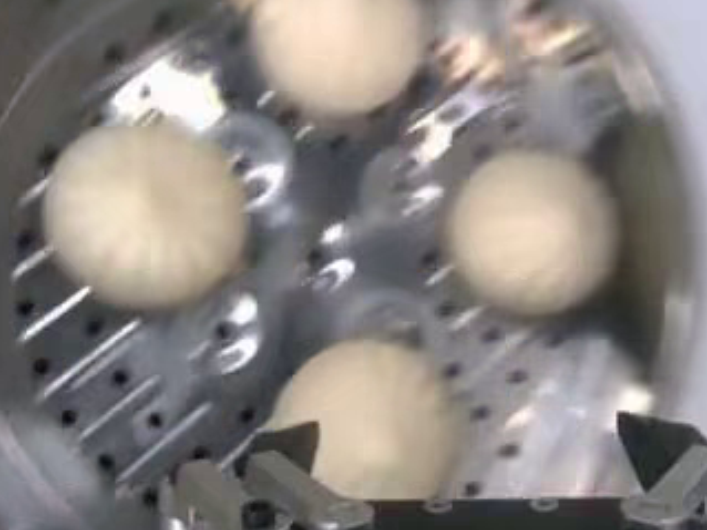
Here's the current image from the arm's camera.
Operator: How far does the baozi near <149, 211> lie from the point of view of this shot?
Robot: 28.0 cm or so.
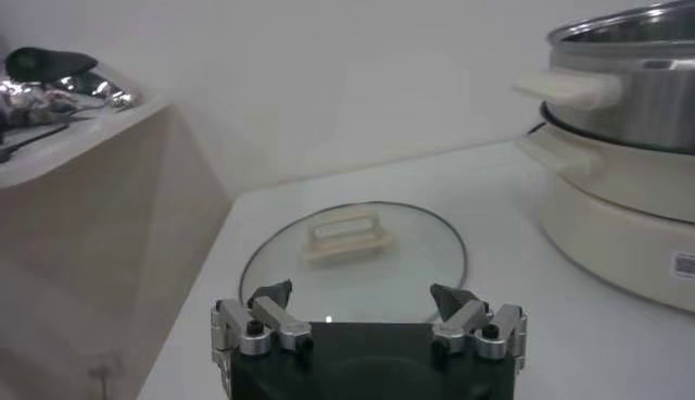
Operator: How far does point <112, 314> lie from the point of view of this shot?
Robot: 84.8 cm or so.
